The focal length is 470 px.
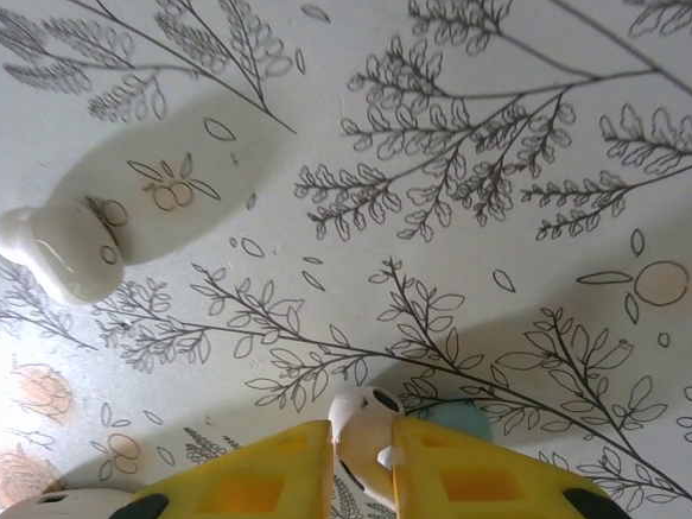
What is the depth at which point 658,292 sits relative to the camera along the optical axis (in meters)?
0.083

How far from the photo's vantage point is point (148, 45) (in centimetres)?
8.5

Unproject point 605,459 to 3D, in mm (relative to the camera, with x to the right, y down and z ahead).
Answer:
(56, 43, 97)

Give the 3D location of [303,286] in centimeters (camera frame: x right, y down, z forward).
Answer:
(-0.9, 0.6, 9.6)

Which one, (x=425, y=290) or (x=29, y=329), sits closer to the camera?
(x=425, y=290)

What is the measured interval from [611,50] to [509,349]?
5.6 centimetres

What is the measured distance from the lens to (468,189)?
8.3 centimetres

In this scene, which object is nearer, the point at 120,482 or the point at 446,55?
the point at 446,55

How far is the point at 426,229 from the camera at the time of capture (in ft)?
0.286

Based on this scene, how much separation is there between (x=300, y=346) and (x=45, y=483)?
0.311 ft

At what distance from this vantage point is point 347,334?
9.8cm

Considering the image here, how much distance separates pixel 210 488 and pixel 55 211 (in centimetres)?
6.0

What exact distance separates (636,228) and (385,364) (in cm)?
5.4

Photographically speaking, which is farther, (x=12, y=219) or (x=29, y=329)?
(x=29, y=329)

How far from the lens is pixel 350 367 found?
0.330 feet

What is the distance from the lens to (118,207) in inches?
3.85

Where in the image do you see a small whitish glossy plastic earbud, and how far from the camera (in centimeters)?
(361,445), 9.0 centimeters

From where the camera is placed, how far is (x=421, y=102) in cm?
8.0
